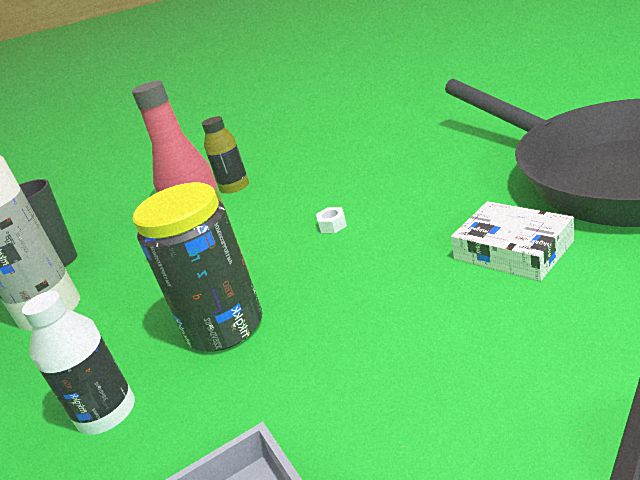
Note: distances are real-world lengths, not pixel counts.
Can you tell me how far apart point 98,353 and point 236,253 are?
146mm

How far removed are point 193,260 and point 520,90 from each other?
0.66m

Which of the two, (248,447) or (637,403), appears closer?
(637,403)

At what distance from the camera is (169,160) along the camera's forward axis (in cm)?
59.1

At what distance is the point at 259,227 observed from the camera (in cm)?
77.9

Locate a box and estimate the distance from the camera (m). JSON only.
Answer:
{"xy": [514, 239], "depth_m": 0.574}

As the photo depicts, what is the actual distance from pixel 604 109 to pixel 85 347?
25.20 inches

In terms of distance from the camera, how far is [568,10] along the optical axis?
4.128 ft

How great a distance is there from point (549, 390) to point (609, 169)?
341 mm

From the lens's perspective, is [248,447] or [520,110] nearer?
[248,447]

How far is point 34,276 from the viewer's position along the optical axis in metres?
0.67

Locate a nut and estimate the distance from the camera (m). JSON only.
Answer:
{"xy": [331, 220], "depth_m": 0.714}

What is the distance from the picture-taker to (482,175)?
0.75 metres

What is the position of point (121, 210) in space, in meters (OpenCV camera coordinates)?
(-0.305, -0.045, 0.934)

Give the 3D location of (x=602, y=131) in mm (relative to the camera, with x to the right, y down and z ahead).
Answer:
(345, -132, 741)

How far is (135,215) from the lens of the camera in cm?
53.7

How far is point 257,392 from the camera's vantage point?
0.53 metres

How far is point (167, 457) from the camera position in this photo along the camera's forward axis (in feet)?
1.60

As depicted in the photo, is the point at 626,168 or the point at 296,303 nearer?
the point at 296,303
